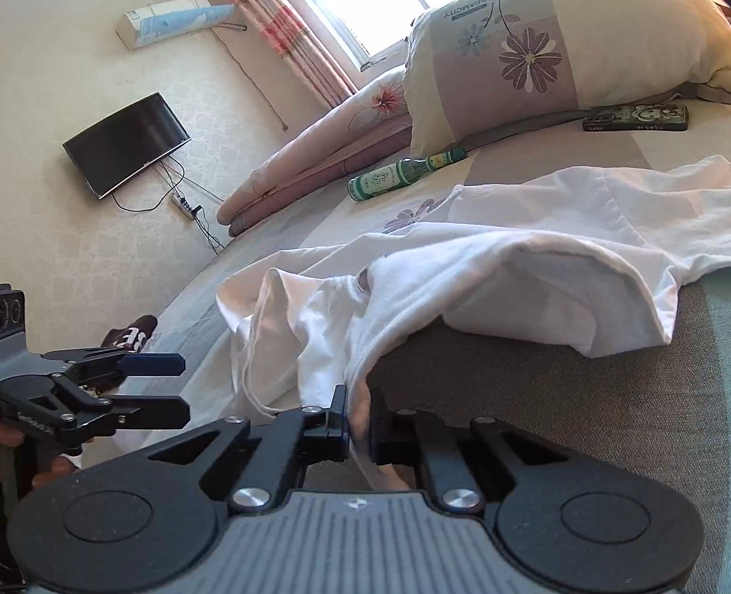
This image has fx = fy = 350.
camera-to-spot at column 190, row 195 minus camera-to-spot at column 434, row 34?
About 1463 mm.

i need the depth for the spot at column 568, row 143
Roughly 387 mm.

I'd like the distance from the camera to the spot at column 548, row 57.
I'd say 387 mm.

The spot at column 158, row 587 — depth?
29 mm.

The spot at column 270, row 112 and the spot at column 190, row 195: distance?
Roughly 1098 mm.

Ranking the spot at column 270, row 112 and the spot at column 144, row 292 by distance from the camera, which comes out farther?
The spot at column 270, row 112 is further away.

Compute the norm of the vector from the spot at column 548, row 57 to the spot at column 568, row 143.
It comes to 151 mm.

